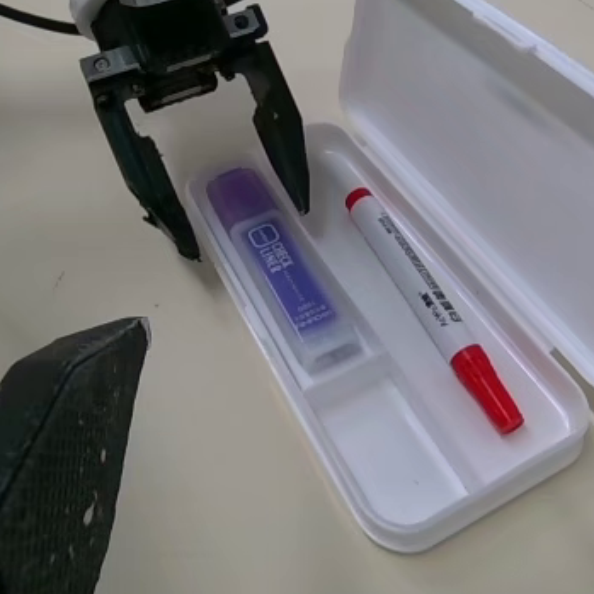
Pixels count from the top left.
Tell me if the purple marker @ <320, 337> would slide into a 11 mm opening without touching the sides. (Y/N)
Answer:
N.
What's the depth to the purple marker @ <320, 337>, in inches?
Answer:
About 10.1 in.
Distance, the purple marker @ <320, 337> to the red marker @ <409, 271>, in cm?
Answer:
About 4.7 cm.
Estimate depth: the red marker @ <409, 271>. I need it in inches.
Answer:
10.8 in or so.
